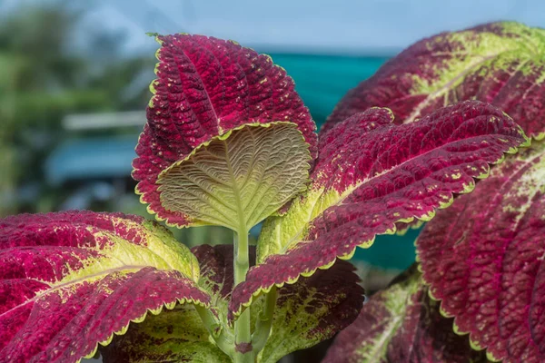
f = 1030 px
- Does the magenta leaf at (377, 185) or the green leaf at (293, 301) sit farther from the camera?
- the green leaf
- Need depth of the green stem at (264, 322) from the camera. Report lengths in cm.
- ~32.5 cm
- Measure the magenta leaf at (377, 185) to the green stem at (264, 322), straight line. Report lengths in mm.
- ~62 mm
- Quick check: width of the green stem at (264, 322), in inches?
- ~0.2 in
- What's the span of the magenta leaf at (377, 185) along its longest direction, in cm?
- ~9.5 cm
